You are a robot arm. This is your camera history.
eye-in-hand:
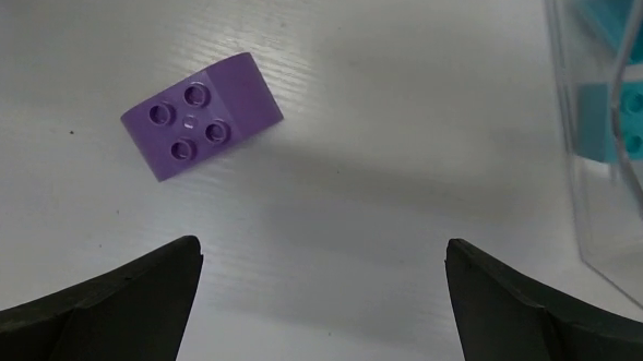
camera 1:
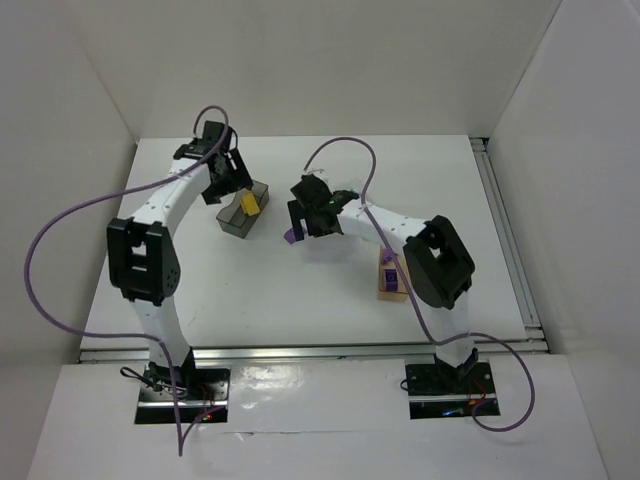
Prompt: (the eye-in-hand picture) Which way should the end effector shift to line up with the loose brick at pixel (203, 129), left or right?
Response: left

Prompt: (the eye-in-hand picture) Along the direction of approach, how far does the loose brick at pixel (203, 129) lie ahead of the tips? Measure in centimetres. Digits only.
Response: 4.6

